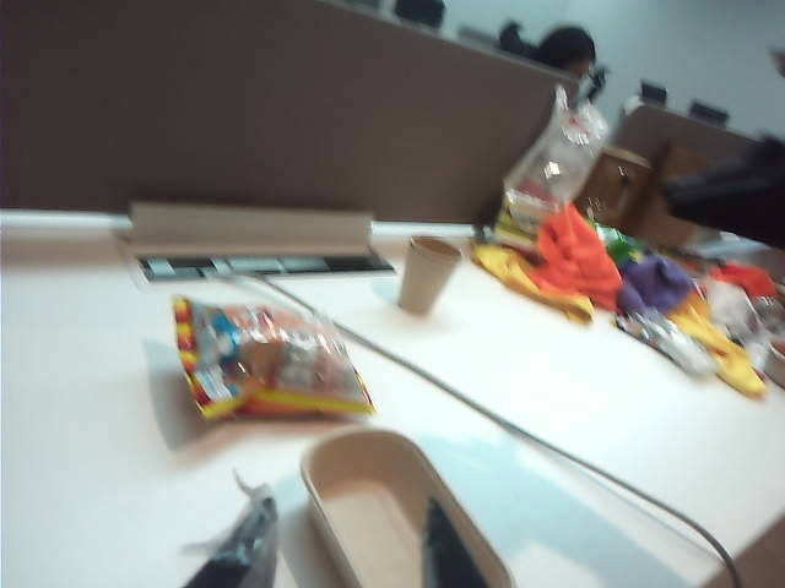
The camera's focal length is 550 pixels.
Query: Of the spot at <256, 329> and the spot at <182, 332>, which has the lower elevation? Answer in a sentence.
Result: The spot at <182, 332> is lower.
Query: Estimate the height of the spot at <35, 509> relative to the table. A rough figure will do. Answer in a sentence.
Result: It's 0 mm up.
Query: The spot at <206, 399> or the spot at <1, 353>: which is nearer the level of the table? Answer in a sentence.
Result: It's the spot at <1, 353>.
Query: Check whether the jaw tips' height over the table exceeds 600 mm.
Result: No
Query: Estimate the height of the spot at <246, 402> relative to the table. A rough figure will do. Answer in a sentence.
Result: Its height is 26 mm.
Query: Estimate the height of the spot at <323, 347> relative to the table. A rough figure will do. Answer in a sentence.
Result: It's 70 mm up.
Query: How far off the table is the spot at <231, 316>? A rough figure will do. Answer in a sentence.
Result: It's 83 mm up.
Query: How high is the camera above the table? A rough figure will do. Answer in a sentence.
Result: It's 365 mm up.
